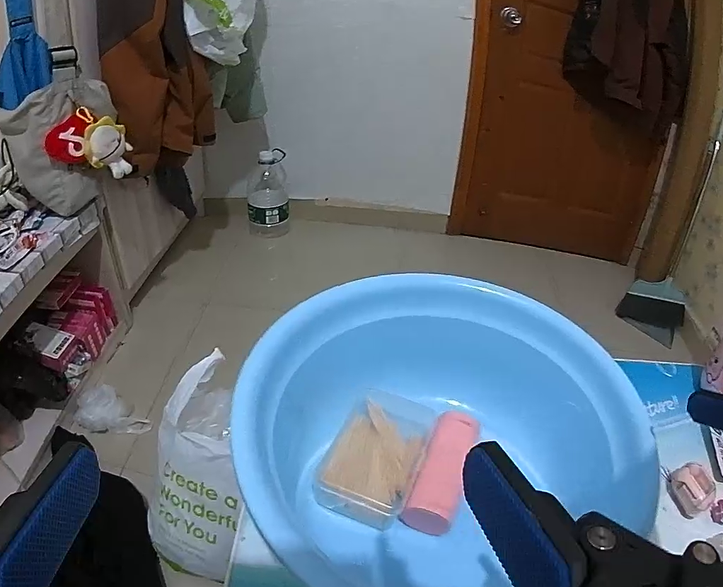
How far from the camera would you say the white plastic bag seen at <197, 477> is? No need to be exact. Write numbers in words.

Two feet.

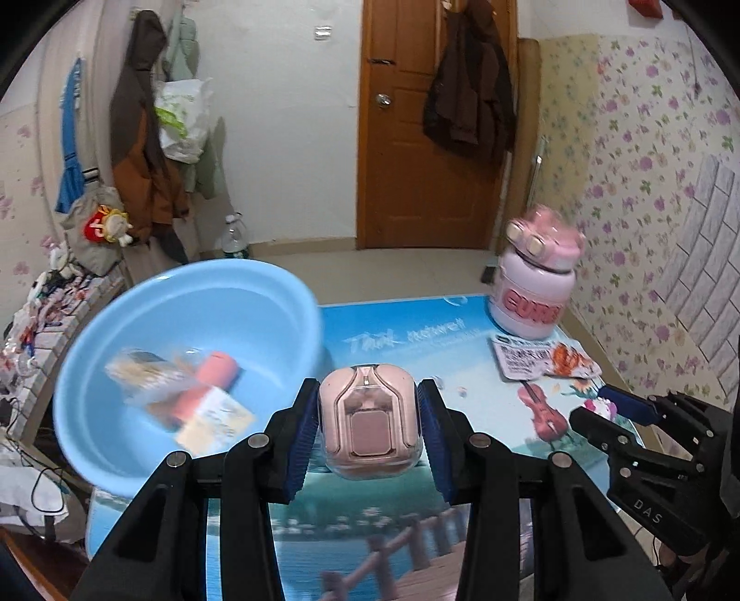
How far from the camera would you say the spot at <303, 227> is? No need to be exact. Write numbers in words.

Five feet.

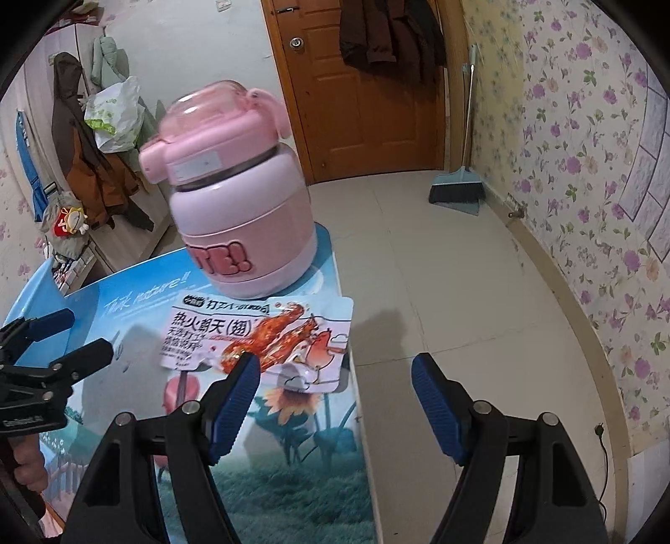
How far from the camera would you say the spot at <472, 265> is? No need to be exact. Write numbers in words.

Three feet.

